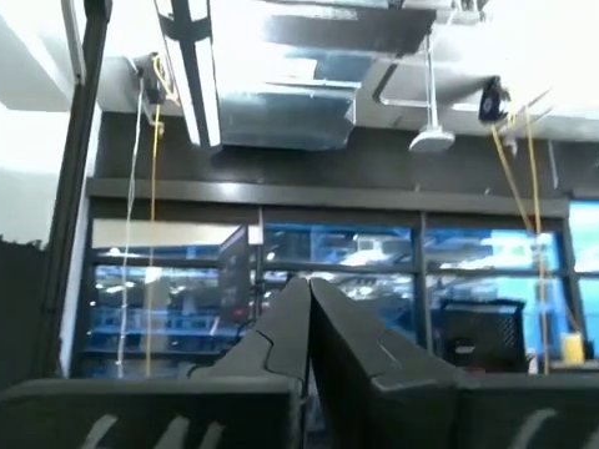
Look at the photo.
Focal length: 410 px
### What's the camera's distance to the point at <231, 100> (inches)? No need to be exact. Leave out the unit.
120

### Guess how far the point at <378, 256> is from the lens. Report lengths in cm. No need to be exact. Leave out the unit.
408

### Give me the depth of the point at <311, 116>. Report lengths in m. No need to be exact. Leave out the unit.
3.28

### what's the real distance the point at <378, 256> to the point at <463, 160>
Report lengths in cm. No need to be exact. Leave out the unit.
132

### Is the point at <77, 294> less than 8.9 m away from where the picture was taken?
Yes.

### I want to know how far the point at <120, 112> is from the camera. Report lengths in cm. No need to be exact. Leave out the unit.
400

